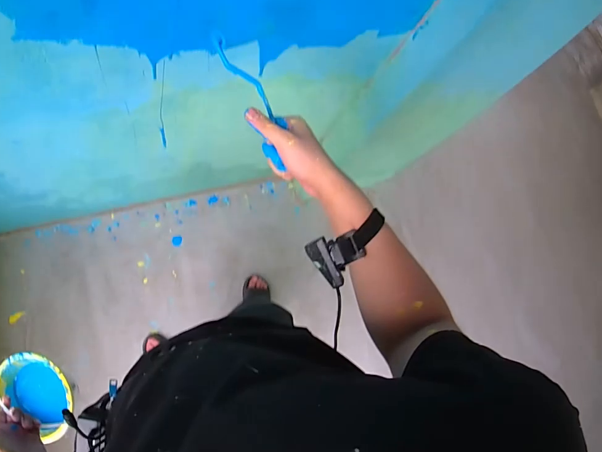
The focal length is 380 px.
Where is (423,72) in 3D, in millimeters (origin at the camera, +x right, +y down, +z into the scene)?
(337, -387, 899)

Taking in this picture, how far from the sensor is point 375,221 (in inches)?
18.17

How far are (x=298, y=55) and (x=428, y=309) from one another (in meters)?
0.615

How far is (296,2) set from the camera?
0.601 metres

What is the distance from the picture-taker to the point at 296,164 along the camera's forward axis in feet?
1.502

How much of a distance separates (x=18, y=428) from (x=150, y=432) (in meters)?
0.328

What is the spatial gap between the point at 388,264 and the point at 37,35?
612mm

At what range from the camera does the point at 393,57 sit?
88.8 centimetres

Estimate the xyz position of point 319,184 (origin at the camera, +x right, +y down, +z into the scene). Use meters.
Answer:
(0.023, -0.050, 0.462)

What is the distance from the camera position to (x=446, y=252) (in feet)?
6.366

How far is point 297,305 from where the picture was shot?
1.698 metres

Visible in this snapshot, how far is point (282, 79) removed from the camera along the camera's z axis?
86.9 cm

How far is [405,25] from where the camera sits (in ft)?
2.506

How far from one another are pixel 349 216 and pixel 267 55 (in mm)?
471

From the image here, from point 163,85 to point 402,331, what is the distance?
0.654m

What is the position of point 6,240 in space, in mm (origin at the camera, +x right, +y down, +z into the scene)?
(-1279, 85, 1294)

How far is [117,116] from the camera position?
767 millimetres
